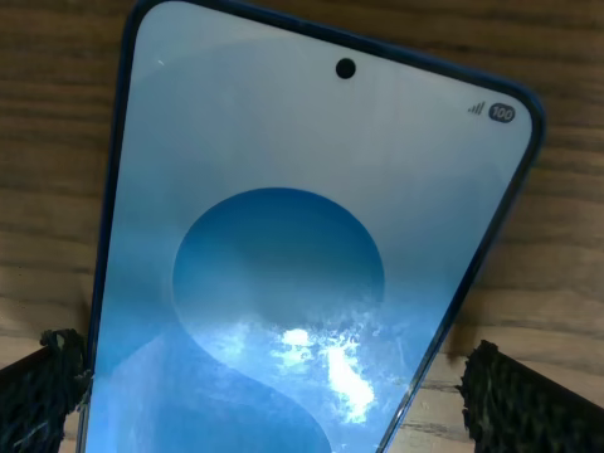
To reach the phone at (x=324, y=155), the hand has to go right.
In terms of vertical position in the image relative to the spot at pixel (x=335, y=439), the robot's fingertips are further up.
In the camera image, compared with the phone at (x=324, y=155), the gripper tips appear lower.
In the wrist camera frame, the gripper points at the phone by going up.
